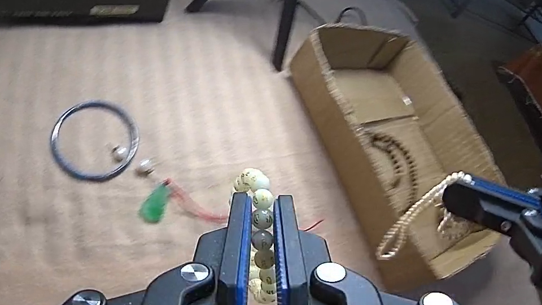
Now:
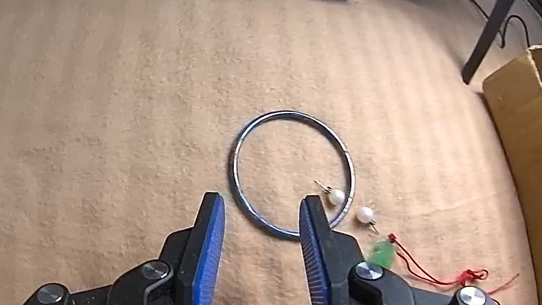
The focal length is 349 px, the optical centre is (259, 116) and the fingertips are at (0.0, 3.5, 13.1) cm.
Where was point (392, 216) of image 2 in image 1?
[171, 168]
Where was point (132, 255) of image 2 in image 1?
out of view
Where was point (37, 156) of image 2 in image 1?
out of view
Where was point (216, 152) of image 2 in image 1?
[46, 130]
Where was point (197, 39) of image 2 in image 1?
[44, 63]
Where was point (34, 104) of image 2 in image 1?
out of view
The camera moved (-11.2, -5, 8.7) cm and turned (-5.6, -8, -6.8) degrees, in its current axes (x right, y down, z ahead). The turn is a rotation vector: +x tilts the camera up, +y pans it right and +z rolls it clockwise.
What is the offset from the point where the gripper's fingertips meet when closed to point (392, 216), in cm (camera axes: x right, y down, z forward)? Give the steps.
In image 1: (171, 168)
Lens distortion: too large to triangulate
Depth ≈ 18.7 cm
Right of the camera ≈ 7.8 cm
Down from the camera ≈ 5.8 cm
From the fingertips = (right, down, depth) − fingertips = (7.8, 5.8, 18.7) − (0.0, 3.5, 13.1) = (7.8, 2.3, 5.6) cm
If I closed now, would that point be between the fingertips? no
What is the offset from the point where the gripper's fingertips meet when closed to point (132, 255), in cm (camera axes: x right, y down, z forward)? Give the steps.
In image 1: out of view, so can't triangulate
Depth ≈ 13.9 cm
Right of the camera ≈ -5.6 cm
Down from the camera ≈ 6.2 cm
From the fingertips = (right, down, depth) − fingertips = (-5.6, 6.2, 13.9) − (0.0, 3.5, 13.1) = (-5.6, 2.7, 0.8) cm
If I closed now, would that point be between the fingertips? no
